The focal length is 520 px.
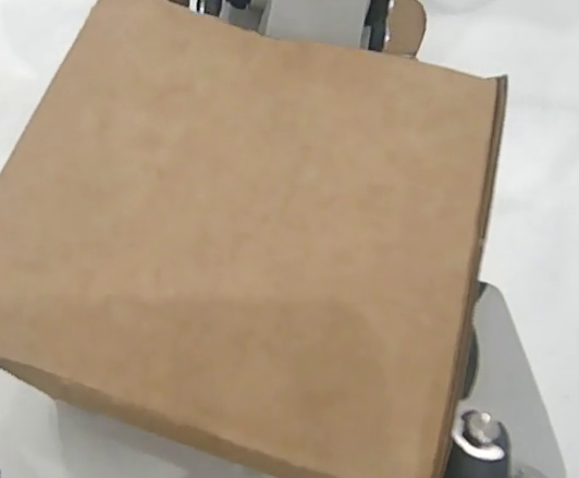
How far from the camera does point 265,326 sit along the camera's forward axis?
0.254 ft

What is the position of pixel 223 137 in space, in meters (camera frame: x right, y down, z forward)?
(-0.012, -0.018, 0.092)

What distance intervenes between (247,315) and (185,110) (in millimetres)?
40

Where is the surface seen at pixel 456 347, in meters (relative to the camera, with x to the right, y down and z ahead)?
(0.026, 0.017, 0.086)

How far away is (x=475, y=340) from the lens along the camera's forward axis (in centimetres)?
10.5

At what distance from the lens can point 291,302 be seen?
0.080 meters

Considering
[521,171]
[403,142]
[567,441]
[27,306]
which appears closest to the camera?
[27,306]

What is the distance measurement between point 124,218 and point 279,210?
0.025m

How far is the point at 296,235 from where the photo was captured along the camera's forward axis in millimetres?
85

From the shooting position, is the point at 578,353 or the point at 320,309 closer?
the point at 320,309

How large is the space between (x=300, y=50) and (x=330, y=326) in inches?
2.24

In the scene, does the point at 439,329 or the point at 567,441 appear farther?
the point at 567,441

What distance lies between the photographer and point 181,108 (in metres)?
0.094

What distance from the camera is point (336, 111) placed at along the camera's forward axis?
10.1 cm

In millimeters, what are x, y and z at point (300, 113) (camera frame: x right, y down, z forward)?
(2, -23, 99)

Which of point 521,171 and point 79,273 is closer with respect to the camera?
point 79,273

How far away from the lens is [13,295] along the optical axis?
0.072 meters

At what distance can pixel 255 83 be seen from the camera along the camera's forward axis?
10.0 centimetres

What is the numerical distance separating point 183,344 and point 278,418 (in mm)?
17

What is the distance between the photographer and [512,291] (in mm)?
177

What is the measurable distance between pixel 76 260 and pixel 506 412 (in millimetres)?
75

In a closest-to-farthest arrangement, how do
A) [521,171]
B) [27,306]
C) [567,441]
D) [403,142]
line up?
[27,306]
[403,142]
[567,441]
[521,171]
